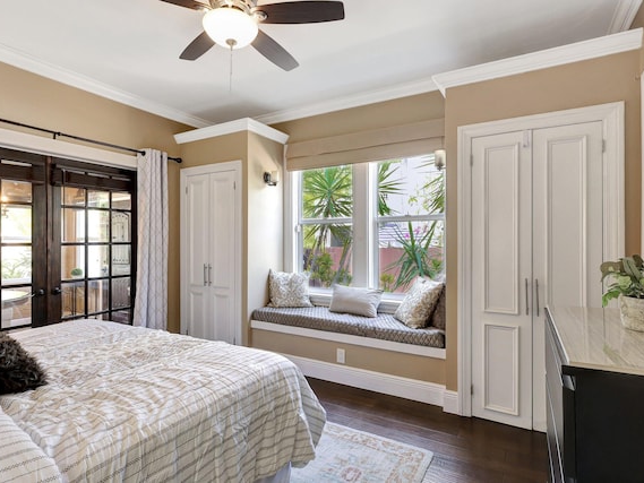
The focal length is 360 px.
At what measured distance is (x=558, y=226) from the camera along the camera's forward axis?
96.4 inches

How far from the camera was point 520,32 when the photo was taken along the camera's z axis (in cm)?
261

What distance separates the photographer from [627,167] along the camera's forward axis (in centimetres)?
227

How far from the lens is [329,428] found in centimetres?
255

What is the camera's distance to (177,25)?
247 centimetres

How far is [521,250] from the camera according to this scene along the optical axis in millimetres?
2544

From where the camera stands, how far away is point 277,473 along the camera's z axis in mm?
1729

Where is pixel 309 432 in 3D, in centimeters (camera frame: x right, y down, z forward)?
(-6, 92, 175)

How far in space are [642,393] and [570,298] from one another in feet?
5.29

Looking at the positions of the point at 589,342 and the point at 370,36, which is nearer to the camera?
the point at 589,342

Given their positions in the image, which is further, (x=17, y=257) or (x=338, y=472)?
(x=17, y=257)

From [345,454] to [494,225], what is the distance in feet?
5.99

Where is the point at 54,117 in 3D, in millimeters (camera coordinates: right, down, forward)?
(-2310, -1075, 3091)

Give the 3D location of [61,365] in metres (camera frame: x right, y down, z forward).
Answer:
(-1.22, 0.58, 1.68)

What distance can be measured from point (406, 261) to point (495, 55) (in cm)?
189

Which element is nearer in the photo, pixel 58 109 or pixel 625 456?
pixel 625 456

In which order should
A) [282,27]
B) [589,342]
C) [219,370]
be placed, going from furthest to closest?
[282,27], [219,370], [589,342]

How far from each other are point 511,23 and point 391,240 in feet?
6.52

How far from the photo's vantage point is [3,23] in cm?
242

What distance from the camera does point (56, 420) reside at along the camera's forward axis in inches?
45.1

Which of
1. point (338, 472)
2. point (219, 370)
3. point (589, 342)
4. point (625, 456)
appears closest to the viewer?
point (625, 456)

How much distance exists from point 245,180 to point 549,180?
103 inches

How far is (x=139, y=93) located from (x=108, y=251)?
1.61 metres
